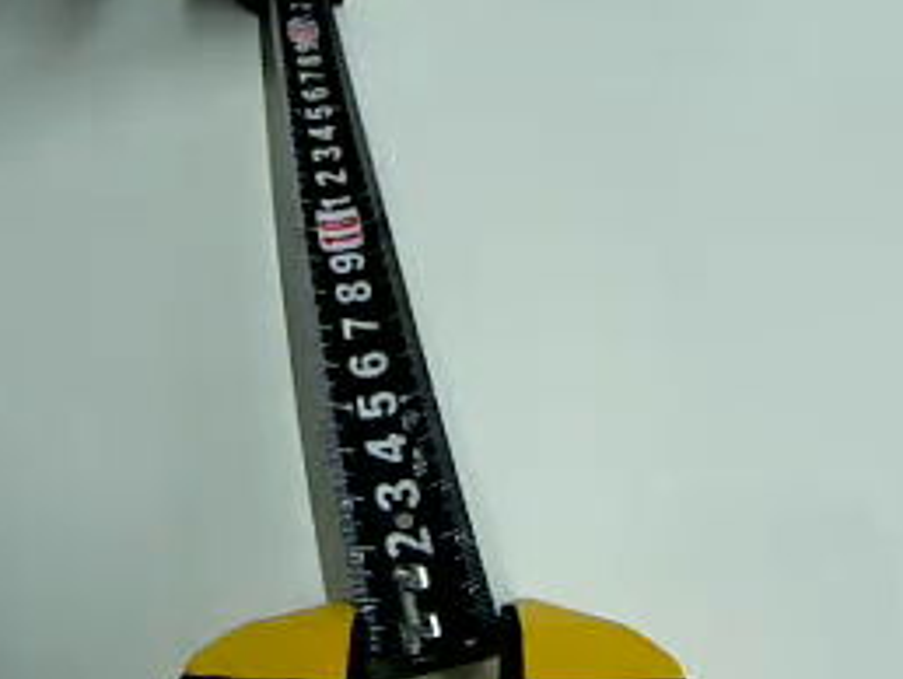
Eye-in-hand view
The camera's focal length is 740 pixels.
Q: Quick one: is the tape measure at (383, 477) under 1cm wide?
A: Nope.
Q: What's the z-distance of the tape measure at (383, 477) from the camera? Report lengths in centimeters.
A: 12.9cm.
